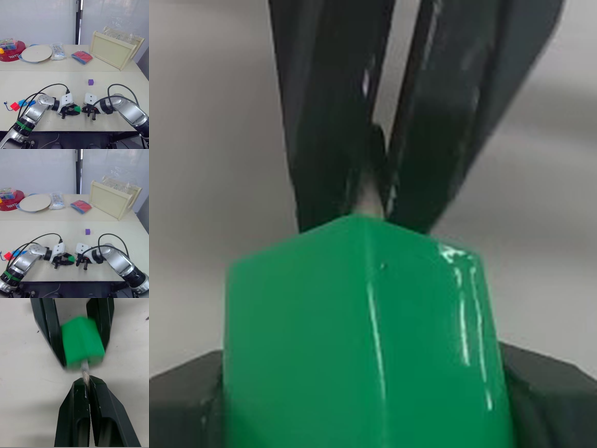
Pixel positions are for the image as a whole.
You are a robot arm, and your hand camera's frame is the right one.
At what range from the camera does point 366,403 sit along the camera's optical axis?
7.0 cm

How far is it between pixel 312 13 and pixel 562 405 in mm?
52

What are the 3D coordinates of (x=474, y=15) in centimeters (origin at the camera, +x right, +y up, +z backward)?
(1.2, 2.4, -10.0)

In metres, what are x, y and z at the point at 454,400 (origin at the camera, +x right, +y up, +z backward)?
(0.007, -0.016, -0.075)

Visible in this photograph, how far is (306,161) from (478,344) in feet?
0.112

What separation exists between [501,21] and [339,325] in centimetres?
4.5

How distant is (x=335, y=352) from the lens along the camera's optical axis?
0.245 feet

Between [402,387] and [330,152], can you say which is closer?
[402,387]

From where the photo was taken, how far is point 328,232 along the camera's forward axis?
0.279 feet

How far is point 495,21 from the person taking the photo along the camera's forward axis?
0.100 m

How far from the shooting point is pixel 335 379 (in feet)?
0.239

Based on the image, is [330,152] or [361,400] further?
[330,152]

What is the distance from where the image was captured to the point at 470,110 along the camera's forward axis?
0.332 ft

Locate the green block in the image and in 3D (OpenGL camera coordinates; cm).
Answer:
(373, 397), at (0.0, -1.5, -7.0)

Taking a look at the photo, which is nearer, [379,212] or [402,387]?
[402,387]

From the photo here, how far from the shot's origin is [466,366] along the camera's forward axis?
7.8 centimetres

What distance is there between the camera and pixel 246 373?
7.9 cm
